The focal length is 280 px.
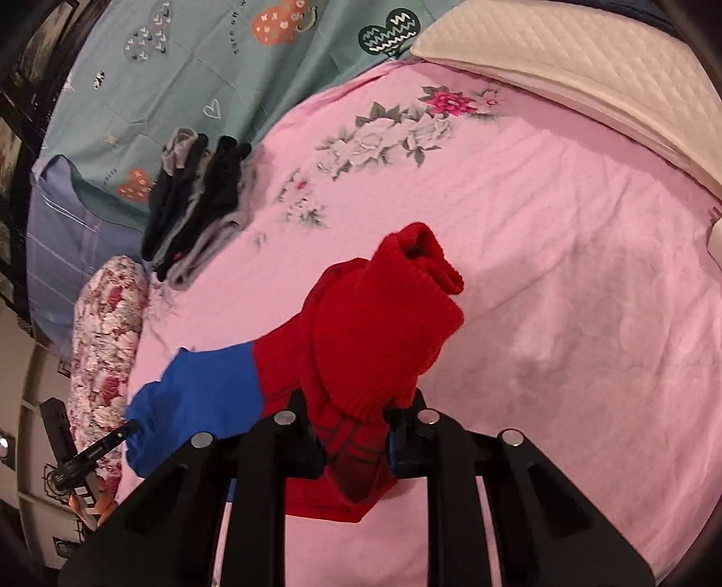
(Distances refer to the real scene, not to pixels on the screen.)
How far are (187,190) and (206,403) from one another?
320 mm

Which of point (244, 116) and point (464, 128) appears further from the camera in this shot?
point (244, 116)

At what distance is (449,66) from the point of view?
0.33 metres

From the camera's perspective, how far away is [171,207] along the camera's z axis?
0.37m

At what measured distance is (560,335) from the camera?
13.0 centimetres

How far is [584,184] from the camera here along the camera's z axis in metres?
0.16

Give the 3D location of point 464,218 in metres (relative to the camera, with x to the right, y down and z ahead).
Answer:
(0.088, -0.065, 0.214)

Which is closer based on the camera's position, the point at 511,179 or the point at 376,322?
the point at 376,322

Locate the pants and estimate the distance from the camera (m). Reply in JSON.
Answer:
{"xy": [384, 325], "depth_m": 0.076}

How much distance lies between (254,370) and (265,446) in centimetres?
18.9

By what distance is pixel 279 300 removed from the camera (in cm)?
30.0

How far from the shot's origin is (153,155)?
1.623ft

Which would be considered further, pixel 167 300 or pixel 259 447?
pixel 167 300

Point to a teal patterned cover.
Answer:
(181,68)

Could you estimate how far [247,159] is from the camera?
472 millimetres

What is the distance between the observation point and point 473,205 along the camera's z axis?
215 millimetres

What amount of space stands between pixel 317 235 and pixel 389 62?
0.41 m

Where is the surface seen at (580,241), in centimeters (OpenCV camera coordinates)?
(15.7, -3.9, 14.7)

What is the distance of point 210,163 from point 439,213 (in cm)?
39.7
